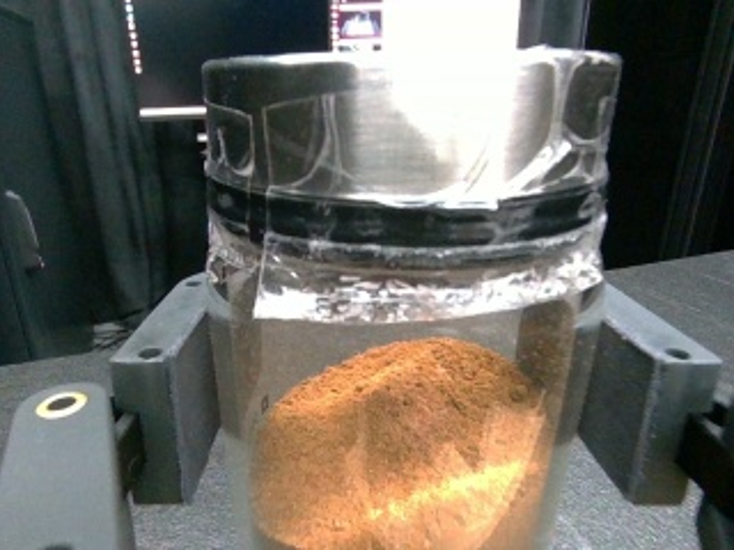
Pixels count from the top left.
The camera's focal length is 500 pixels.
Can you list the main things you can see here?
Lidded jar, orange-brown powder, grey gripper jaws, grey surface, dark curtains, screen

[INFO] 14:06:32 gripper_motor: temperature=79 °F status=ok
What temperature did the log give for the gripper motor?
The log gave the gripper motor temperature as 79 °F.

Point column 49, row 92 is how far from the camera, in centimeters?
151.1 cm

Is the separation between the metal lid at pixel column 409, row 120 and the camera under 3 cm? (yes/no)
No

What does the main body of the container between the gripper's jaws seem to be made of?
Clear glass or plastic

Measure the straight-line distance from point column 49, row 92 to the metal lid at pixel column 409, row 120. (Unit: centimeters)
186.0 cm

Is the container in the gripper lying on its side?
No, it is standing upright.

